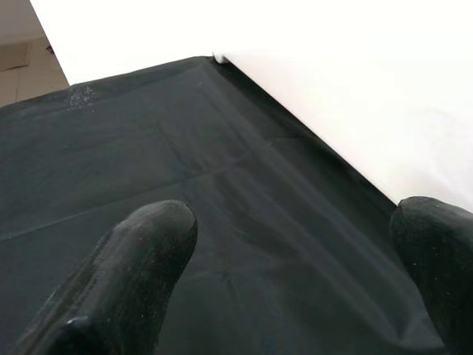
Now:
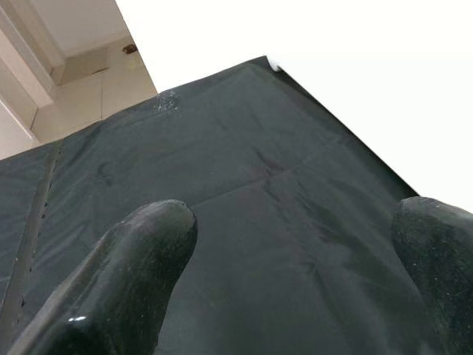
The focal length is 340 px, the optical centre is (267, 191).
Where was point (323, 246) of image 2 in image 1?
[242, 255]
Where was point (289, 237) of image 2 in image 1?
[203, 245]
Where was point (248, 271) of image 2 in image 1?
hidden
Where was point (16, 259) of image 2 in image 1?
out of view
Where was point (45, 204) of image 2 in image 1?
out of view
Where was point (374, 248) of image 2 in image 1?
[296, 257]
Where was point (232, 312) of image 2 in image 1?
hidden
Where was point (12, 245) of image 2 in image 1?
out of view
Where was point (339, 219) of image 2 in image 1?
[261, 226]
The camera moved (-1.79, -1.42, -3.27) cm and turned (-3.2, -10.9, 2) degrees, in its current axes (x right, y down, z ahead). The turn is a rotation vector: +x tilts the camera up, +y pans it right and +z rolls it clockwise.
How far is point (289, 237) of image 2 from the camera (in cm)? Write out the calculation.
In image 1: (203, 245)
Lens distortion: small
With the camera's turn undone = (203, 245) rotated by (3.2, 10.9, -2) degrees = (270, 226)
Disparity in x = 270 − 289 = -19 px
Pixels from centre = 270 − 267 = 3 px
Depth = (focal length × move right − pixels from centre × move ahead) / disparity = (340 × (-1.79) − 3 × (-3.27)) / (-19) = (-608.6 − (-9.81)) / (-19) = -598.79 / (-19) = 31.5 cm
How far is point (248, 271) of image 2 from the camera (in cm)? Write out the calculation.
In image 1: hidden, so can't triangulate
Estimated depth ≈ 30.6 cm
